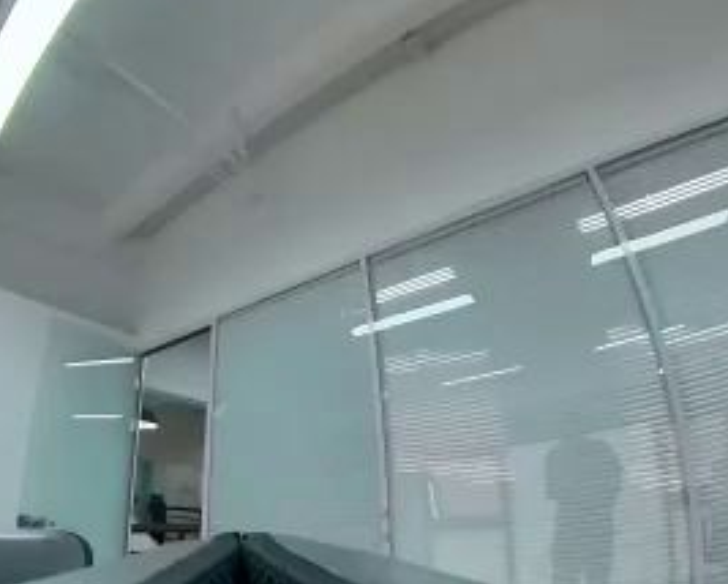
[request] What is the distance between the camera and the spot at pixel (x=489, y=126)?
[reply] Around 1.88 m
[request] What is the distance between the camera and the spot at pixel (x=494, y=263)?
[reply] Around 1.65 m
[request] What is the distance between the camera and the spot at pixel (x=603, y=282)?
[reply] Around 1.42 m
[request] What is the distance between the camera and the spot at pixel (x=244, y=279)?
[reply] Around 2.34 m
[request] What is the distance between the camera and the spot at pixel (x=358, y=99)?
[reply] Around 2.40 m
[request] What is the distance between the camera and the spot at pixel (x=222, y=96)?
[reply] Around 2.18 m
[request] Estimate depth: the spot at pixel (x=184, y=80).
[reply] Around 2.03 m
